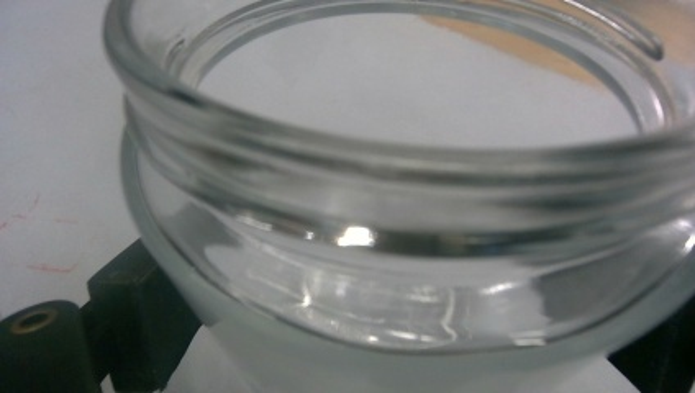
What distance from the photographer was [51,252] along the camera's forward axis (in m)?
0.144

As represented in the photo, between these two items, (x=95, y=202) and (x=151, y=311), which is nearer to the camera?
(x=151, y=311)

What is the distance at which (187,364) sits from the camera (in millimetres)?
118

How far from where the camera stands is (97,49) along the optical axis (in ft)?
0.807

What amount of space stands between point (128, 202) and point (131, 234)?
0.077 ft

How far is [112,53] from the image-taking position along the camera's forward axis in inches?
9.52

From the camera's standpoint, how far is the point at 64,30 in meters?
0.261

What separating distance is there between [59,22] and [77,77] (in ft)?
0.281

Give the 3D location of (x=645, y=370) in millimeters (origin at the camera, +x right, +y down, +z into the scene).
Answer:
(54, 32, 64)

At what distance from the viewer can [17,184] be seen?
0.168 meters

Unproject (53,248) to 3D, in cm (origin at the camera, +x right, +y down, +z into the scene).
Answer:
(-12.1, 2.1, 14.6)

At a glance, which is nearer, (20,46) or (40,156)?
(40,156)

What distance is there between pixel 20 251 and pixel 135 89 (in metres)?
0.114

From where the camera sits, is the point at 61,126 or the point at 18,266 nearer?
the point at 18,266

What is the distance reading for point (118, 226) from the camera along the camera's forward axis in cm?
15.3

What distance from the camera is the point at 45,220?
0.155m

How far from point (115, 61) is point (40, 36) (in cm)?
7.0

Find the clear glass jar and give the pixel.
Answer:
(394, 203)
